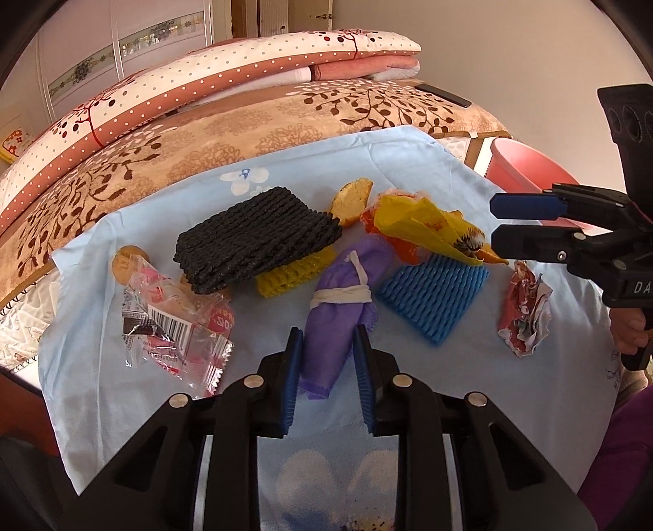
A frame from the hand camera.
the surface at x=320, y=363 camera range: 4 inches
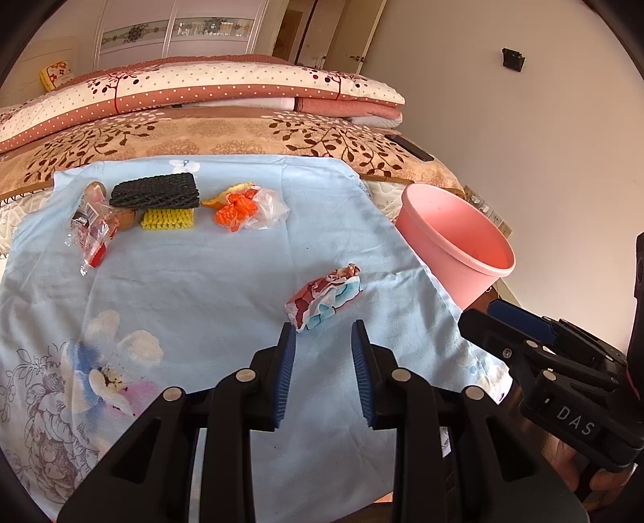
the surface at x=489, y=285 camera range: 12 inches
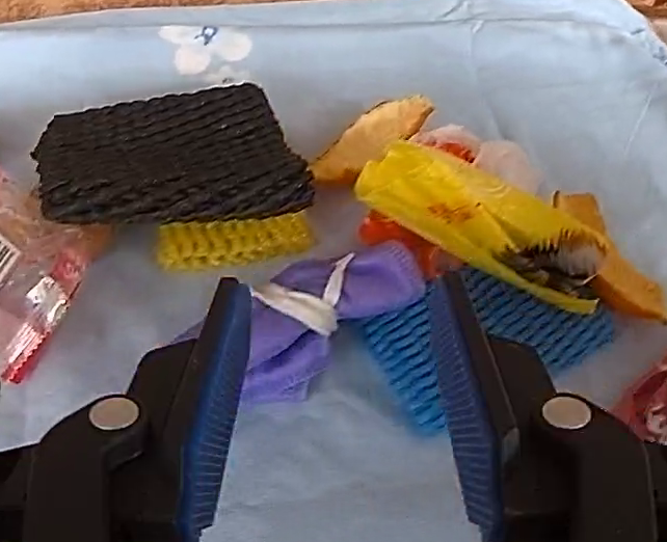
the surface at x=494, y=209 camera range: 8 inches
